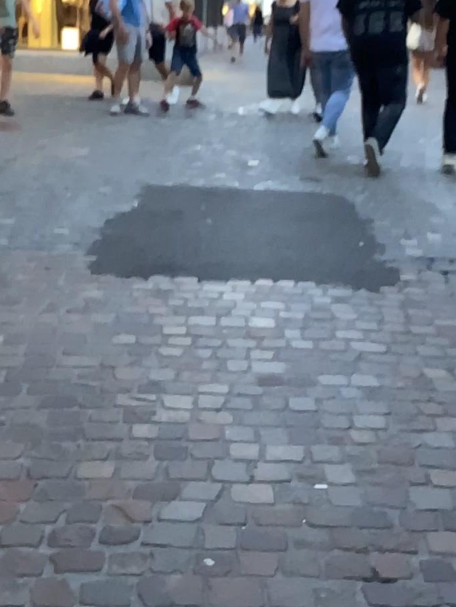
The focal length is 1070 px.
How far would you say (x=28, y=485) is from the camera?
8.93ft

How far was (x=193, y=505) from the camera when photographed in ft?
8.66

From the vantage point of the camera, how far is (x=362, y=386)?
346 cm

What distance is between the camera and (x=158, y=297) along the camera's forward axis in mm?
4326

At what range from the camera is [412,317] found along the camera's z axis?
4.20m

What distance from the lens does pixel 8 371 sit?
349 centimetres

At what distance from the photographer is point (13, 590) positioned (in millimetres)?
2279
